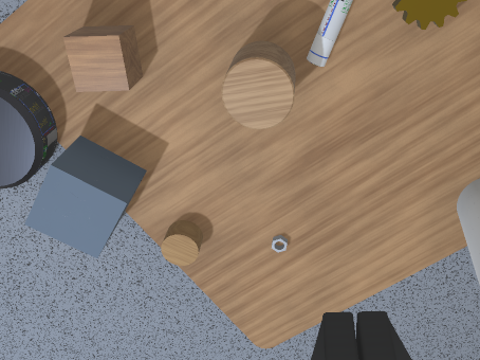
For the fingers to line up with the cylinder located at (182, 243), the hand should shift 0.113 metres to the left.
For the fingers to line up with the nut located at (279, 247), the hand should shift 0.033 metres to the left.
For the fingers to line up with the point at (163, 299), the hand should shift 0.145 metres to the left.
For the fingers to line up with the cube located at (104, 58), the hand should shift 0.145 metres to the left.
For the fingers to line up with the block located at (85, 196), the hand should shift 0.169 metres to the left.
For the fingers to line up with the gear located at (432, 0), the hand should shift 0.077 metres to the right.
